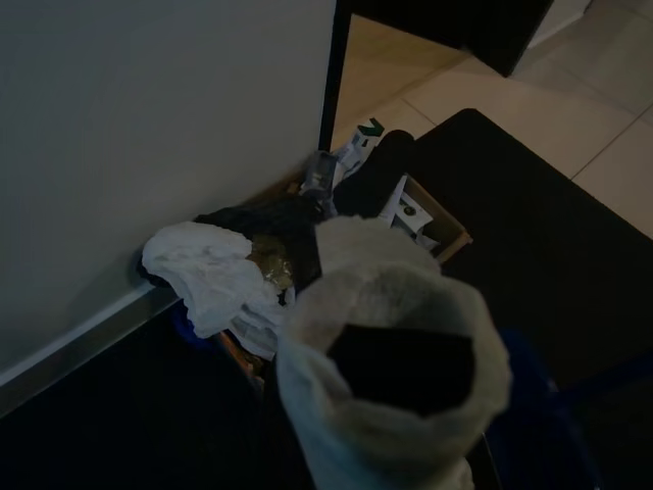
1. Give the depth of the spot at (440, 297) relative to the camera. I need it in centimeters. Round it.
10cm from the camera.
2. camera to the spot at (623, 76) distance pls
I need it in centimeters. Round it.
Roughly 135cm from the viewpoint.
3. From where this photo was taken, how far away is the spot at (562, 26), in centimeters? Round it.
Roughly 131cm from the viewpoint.
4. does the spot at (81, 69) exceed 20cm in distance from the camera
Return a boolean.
true
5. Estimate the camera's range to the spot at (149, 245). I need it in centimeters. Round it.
Somewhere near 55cm.
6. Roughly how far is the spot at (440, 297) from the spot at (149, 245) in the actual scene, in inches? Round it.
Around 21in.
